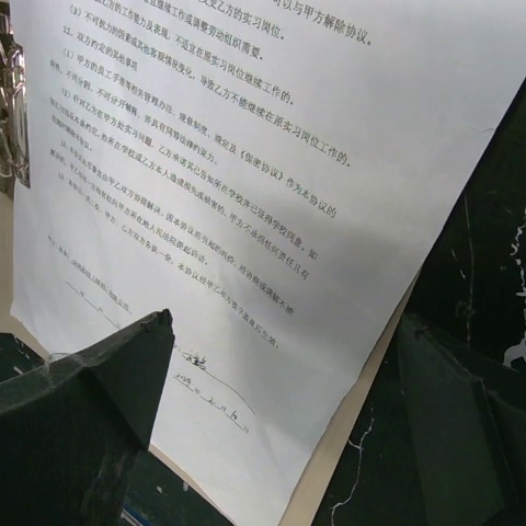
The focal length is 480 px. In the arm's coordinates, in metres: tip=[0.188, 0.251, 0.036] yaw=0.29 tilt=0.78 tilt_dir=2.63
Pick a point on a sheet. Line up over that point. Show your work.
Sheet: at (262, 130)
Going straight down, the gripper lands at: (318, 300)
Error right in the picture ~ -0.021 m
Error up in the picture ~ 0.056 m
Picture right, in the arm's axes = (cos(yaw), sin(yaw)) = (cos(0.29), sin(0.29)) = (0.958, 0.286)
Picture up, in the arm's axes = (-sin(yaw), cos(yaw)) = (-0.286, 0.958)
Move = error right * picture right + error up * picture up = -0.021 * (0.958, 0.286) + 0.056 * (-0.286, 0.958) = (-0.036, 0.048) m
Target = tip + move = (0.188, 0.251) + (-0.036, 0.048) = (0.152, 0.299) m
Distance to move = sqrt((-0.036)**2 + 0.048**2) = 0.060 m
Lined up to begin with (within 0.02 m)? 0.060 >= 0.02, so no
